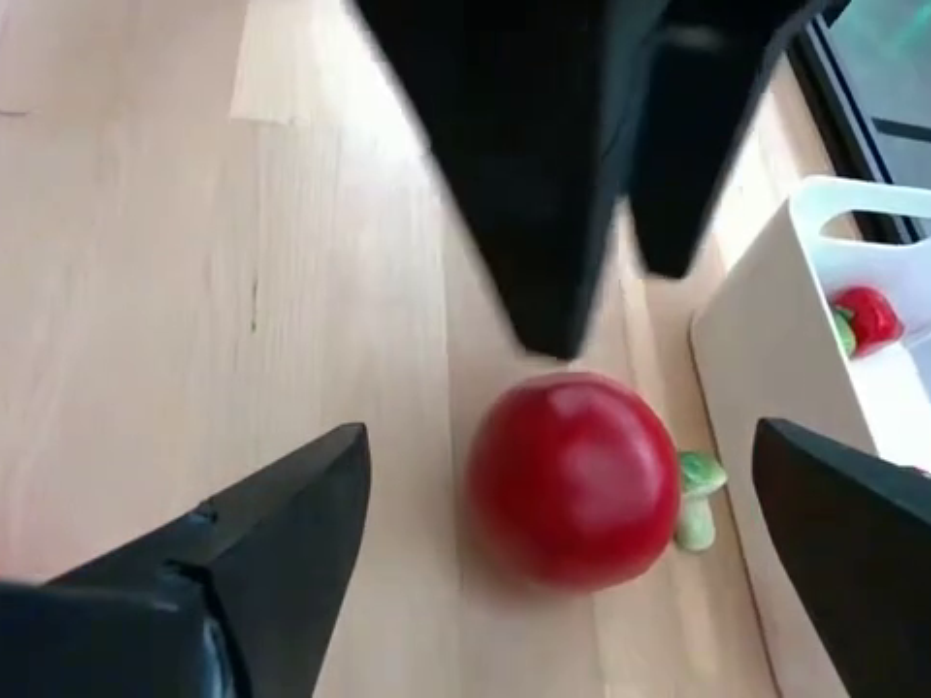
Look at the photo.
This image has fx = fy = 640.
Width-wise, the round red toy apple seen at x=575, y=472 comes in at 0.06 m.
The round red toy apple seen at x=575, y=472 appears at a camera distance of 0.18 m.
